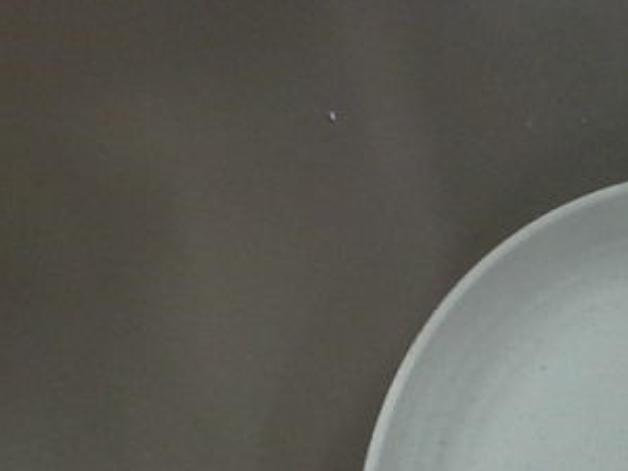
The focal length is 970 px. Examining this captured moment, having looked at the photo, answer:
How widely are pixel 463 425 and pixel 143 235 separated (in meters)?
0.106

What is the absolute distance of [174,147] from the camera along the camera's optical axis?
290 millimetres

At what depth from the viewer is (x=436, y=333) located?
0.254 metres

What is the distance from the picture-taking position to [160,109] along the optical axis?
29.2cm

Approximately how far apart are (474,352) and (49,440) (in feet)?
0.391

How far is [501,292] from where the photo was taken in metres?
0.264

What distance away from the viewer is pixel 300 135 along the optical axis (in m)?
0.290

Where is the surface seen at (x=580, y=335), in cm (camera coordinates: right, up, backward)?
(7.6, -2.9, -27.6)

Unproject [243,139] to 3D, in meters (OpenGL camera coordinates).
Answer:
(-0.021, 0.029, -0.290)

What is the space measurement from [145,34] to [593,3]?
139mm

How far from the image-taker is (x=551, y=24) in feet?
0.970

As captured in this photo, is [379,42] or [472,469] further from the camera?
[379,42]

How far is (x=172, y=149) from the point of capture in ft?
0.951

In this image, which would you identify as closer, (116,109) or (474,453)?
(474,453)

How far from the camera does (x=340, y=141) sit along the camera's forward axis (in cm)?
29.0

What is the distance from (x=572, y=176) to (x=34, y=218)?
0.520ft

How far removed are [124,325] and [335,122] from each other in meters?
0.085

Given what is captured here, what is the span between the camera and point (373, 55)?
0.294 m

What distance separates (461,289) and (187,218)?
0.275ft

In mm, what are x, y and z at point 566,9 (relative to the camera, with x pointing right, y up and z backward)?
(78, 70, -296)
